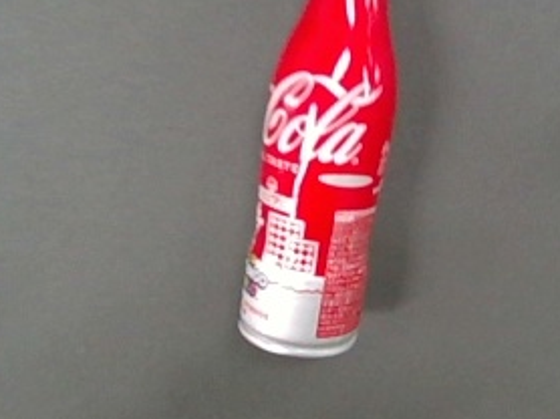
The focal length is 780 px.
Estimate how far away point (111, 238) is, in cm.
35.3
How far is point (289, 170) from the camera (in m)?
0.302
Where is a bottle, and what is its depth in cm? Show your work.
Position in the image: (329, 115)
Edge pixels: (267, 112), (392, 133)
Apparent size = sqrt((392 - 267)**2 + (133 - 112)**2) = 127 px
True size ~ 5.0 cm
Distance = focal length * true size / apparent size = 780 * 5.0 / 127 = 30.7 cm
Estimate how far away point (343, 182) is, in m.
0.301
